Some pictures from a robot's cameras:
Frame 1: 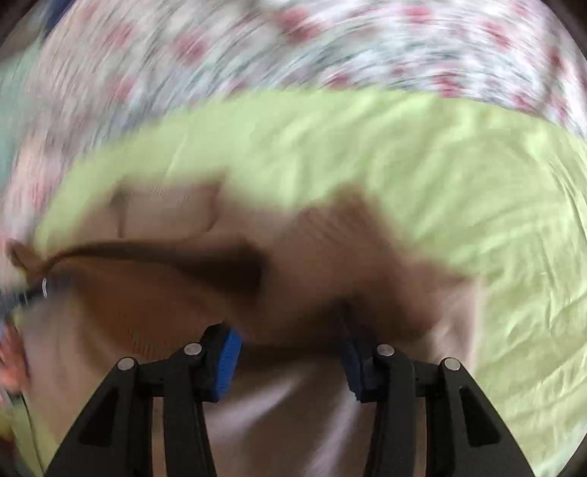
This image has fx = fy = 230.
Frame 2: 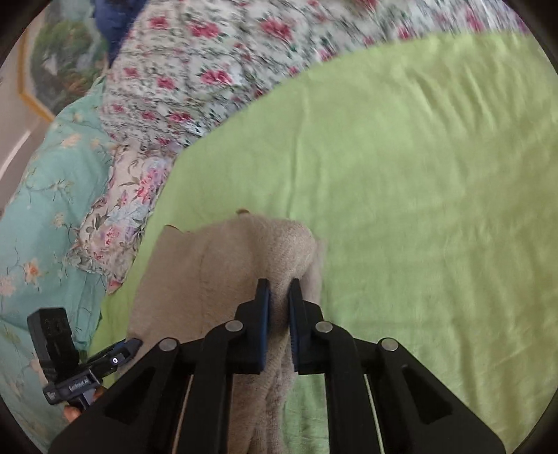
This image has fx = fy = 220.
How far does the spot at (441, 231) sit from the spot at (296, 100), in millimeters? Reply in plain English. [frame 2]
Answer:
approx 249 mm
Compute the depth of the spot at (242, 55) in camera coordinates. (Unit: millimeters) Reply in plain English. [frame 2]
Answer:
Roughly 274 mm from the viewpoint.
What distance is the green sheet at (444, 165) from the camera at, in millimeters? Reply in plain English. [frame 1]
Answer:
Close to 164 mm.
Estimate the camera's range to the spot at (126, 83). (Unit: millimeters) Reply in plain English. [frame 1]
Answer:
The spot at (126, 83) sits about 242 mm away.
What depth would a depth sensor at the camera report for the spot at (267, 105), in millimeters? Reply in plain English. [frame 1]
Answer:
Depth: 254 mm.
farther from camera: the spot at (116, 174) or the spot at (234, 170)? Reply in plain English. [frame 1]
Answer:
Farther: the spot at (116, 174)
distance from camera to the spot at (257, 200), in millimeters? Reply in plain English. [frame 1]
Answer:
196 mm.
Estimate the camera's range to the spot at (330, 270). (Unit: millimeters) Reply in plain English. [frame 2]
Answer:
The depth is 149 mm.
